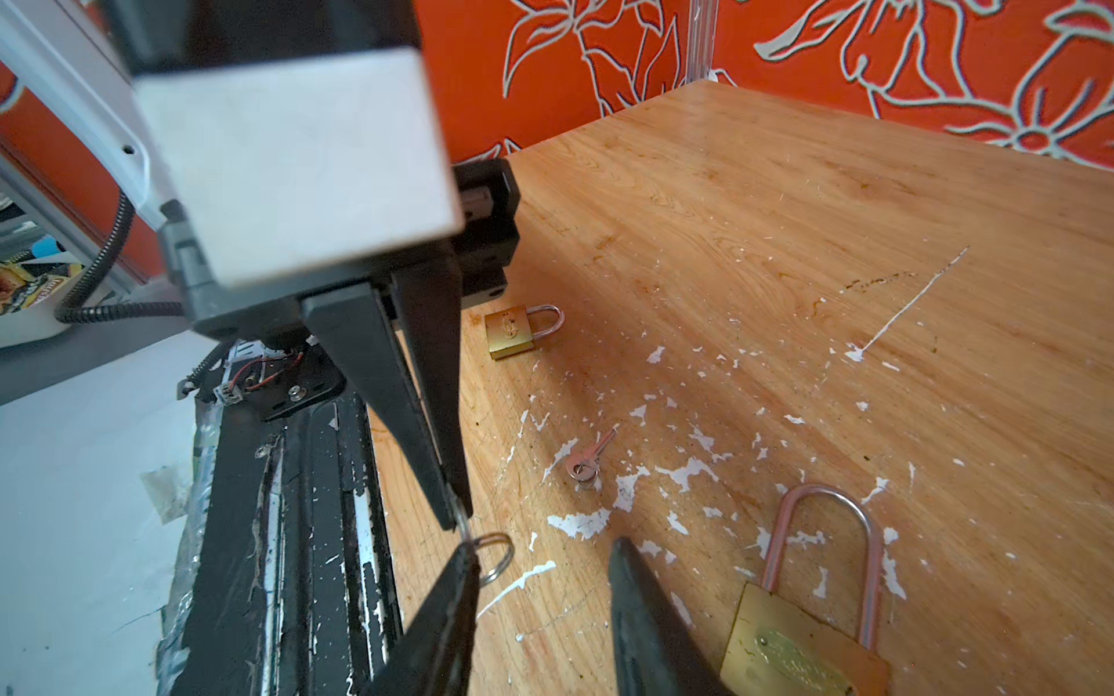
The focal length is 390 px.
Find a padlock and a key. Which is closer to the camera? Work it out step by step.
Padlock: at (512, 337), depth ≈ 34.1 cm
Key: at (582, 467), depth ≈ 26.2 cm
Compare the depths: 26.2 < 34.1
Answer: key
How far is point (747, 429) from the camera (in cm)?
26.2
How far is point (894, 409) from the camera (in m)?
0.26
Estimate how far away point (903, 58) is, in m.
0.50
